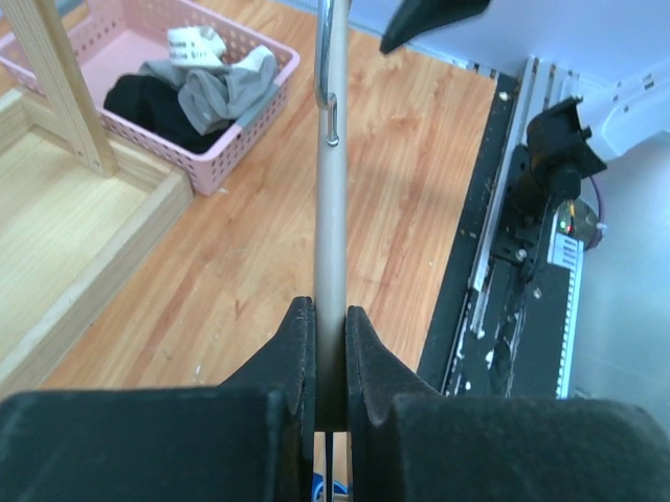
Please tell me the depth of the spot at column 506, row 373 as seen from the camera.
[A] 489 millimetres
[B] 337 millimetres
[A] 489 millimetres
How much greater is the camera distance to the spot at column 561, row 259 than to the spot at column 238, row 302?
[A] 77 millimetres
[B] 201 millimetres
[C] 48 millimetres
[D] 125 millimetres
[A] 77 millimetres
Need depth of the spot at column 411, row 205 from the camera.
[A] 339 millimetres
[B] 583 millimetres
[C] 1725 millimetres
[D] 1003 millimetres
[B] 583 millimetres
The spot at column 400, row 61 is how far from the spot at column 506, row 373?
[A] 495 millimetres
[B] 335 millimetres
[A] 495 millimetres
how far away is the spot at column 470, row 293 from the camera in this shot
[A] 535 millimetres
[B] 379 millimetres
[A] 535 millimetres
Quick one: depth of the spot at column 400, row 61?
[A] 154 millimetres
[B] 331 millimetres
[C] 712 millimetres
[D] 71 millimetres
[C] 712 millimetres
